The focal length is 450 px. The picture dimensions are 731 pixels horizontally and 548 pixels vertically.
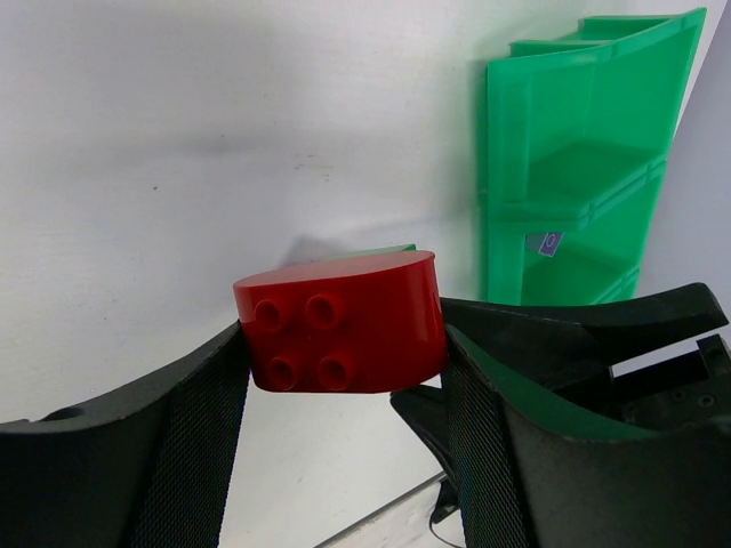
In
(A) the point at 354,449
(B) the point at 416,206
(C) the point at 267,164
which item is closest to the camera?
(C) the point at 267,164

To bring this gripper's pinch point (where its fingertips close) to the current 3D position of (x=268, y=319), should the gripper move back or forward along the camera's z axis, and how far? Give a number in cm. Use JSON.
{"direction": "back", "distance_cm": 2.9}

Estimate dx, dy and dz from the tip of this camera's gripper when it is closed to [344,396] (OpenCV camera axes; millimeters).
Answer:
(-11, 84, 231)

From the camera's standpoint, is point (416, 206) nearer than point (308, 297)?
No

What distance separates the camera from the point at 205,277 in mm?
259

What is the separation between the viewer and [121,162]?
210mm

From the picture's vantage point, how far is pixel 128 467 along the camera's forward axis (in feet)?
0.231

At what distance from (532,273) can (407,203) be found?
20.7 cm

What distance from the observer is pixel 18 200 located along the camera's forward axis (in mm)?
192

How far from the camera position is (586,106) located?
42.3 centimetres

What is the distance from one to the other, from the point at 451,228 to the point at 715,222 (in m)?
0.452

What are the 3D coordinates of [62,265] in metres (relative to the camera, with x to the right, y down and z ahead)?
(-0.144, -0.005, 0.212)

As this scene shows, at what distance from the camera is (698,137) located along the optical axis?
1.924ft

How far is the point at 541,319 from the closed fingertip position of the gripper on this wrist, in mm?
93

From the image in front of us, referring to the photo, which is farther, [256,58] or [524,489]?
[256,58]

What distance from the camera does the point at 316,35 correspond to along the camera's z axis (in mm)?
242

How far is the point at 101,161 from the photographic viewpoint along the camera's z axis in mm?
205

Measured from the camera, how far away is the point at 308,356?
0.389 feet

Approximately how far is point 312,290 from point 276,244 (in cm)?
17.2

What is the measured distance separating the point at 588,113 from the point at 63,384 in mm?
474

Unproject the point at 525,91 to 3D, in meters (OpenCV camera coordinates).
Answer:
(0.109, -0.125, 0.300)

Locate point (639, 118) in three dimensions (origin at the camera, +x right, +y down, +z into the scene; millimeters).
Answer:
(249, -144, 400)

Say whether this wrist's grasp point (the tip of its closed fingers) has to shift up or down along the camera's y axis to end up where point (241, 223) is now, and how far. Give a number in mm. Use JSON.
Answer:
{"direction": "up", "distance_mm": 49}

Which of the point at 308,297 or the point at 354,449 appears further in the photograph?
the point at 354,449

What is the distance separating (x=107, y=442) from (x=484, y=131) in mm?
349

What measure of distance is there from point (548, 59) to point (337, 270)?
0.242 metres

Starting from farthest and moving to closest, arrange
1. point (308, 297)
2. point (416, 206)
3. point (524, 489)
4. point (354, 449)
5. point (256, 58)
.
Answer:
1. point (354, 449)
2. point (416, 206)
3. point (256, 58)
4. point (308, 297)
5. point (524, 489)
